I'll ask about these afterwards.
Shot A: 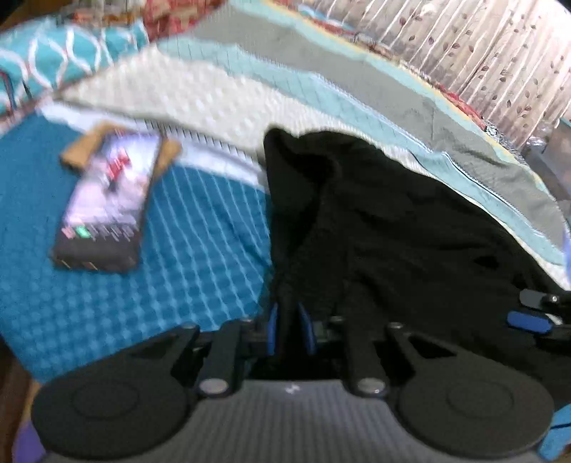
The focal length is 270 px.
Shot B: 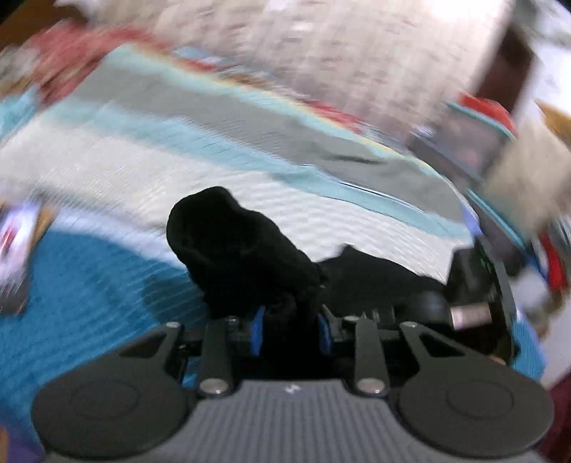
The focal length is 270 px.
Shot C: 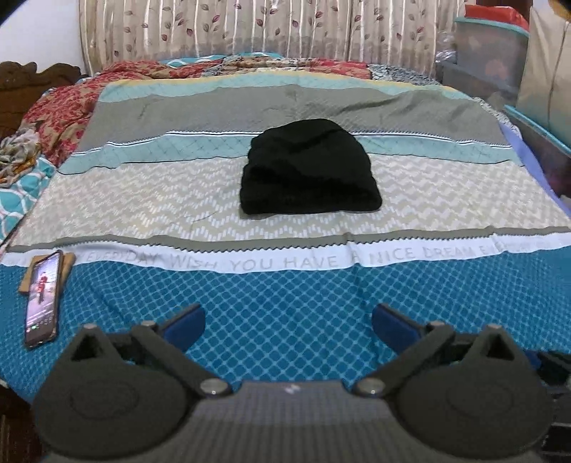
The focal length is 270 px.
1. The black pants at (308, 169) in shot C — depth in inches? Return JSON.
{"answer_in": 14.6}
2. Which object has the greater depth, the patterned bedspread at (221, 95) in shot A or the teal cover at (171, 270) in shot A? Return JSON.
{"answer": "patterned bedspread"}
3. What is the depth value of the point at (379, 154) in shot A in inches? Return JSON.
{"answer_in": 12.4}
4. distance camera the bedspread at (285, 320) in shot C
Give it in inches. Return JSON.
{"answer_in": 10.4}
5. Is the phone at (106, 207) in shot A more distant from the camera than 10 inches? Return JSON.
{"answer": false}
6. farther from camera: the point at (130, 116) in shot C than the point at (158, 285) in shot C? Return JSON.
{"answer": true}
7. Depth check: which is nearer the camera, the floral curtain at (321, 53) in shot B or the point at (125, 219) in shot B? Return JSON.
{"answer": "point at (125, 219) in shot B"}
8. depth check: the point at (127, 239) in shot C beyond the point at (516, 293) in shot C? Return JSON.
{"answer": true}
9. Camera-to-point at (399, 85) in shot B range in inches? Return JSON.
{"answer_in": 47.9}
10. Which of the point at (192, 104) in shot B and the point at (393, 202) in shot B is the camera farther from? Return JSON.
{"answer": "point at (393, 202) in shot B"}
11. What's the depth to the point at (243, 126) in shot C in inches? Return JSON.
{"answer_in": 22.9}
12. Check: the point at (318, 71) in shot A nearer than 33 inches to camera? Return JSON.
{"answer": true}
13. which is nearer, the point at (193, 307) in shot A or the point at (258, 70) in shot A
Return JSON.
{"answer": "point at (193, 307) in shot A"}
